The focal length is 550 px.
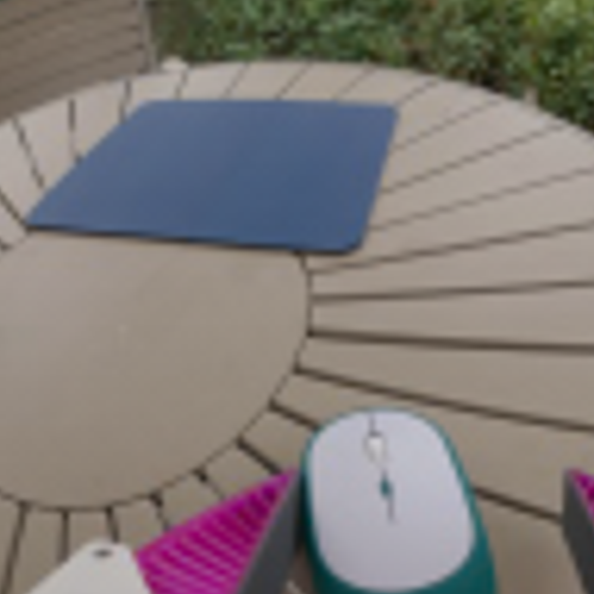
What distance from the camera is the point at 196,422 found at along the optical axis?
0.240 meters

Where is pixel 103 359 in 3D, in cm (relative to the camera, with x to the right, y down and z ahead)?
(-10.3, 3.2, 27.3)

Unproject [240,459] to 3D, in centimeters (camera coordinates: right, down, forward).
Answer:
(-2.6, 6.7, 22.3)

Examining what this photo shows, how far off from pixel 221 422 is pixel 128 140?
307mm

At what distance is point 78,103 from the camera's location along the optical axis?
54.9cm

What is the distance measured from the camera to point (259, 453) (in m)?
0.225

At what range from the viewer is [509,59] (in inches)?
59.12

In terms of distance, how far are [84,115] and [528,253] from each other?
1.484 feet

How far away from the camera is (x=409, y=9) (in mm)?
1730

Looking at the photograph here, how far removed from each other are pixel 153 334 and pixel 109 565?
18.9cm

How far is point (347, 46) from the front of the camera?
1957mm

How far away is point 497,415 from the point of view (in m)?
0.224

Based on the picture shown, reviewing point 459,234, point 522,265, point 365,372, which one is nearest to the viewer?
point 365,372

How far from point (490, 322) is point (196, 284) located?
16.1 cm

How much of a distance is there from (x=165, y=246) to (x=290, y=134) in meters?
0.153

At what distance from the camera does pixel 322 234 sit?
1.061 feet

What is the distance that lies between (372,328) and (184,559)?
176 millimetres

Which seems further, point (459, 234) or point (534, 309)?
point (459, 234)

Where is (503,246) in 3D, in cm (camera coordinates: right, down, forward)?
(12.0, -2.9, 30.5)

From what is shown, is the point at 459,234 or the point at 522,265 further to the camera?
the point at 459,234

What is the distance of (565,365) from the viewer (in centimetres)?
23.6

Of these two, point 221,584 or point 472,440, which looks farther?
point 472,440

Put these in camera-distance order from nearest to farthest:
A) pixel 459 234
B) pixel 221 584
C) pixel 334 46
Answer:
pixel 221 584, pixel 459 234, pixel 334 46
